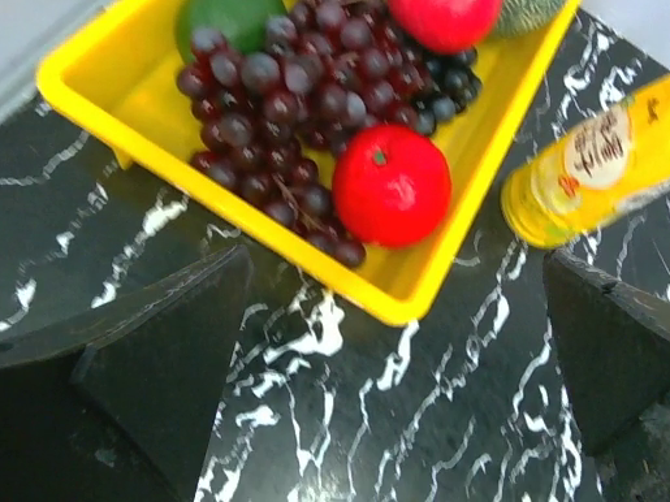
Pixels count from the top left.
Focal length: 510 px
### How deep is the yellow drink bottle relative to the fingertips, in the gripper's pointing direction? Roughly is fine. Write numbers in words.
One hundred eighteen millimetres.

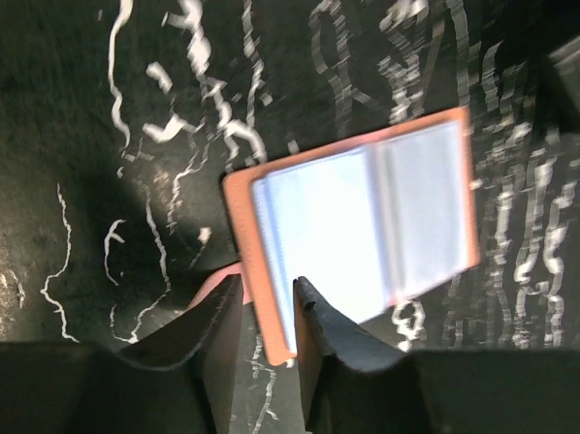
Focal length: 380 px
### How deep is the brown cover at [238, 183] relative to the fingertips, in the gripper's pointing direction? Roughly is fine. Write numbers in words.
Forty-six millimetres.

